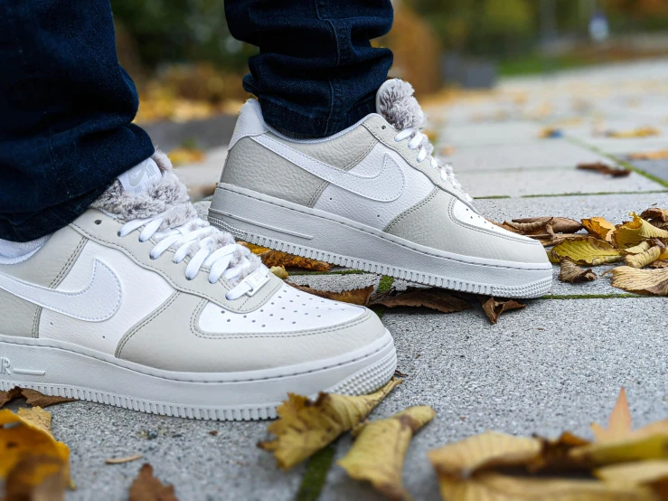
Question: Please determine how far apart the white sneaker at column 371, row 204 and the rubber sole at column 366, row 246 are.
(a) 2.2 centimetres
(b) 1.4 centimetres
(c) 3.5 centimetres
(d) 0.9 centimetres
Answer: (c)

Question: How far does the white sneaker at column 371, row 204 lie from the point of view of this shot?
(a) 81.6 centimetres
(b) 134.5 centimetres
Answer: (a)

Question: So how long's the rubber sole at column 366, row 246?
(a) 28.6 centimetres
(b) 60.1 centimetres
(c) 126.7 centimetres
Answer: (a)

